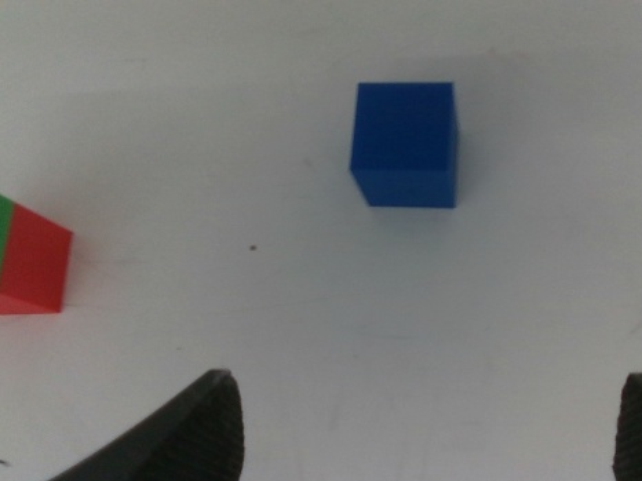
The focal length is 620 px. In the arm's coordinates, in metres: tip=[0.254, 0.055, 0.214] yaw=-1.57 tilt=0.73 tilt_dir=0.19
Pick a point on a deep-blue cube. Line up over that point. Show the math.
Deep-blue cube: at (407, 145)
Where the gripper would land: (478, 457)
Error right in the image ≈ -0.028 m
Error up in the image ≈ 0.147 m
Image right, in the arm's axes = (cos(yaw), sin(yaw)) = (cos(-1.57), sin(-1.57)) = (0.001, -1.000)
Image up, in the arm's axes = (-sin(yaw), cos(yaw)) = (1.000, 0.001)
Move = error right · image right + error up · image up = -0.028 · (0.001, -1.000) + 0.147 · (1.000, 0.001) = (0.147, 0.028) m
Goal = tip + move = (0.254, 0.055) + (0.147, 0.028) = (0.401, 0.083) m
Distance to move = √(0.147² + 0.028²) = 0.150 m
Lined up already (within 0.02 m)? 0.150 ≥ 0.02, so no
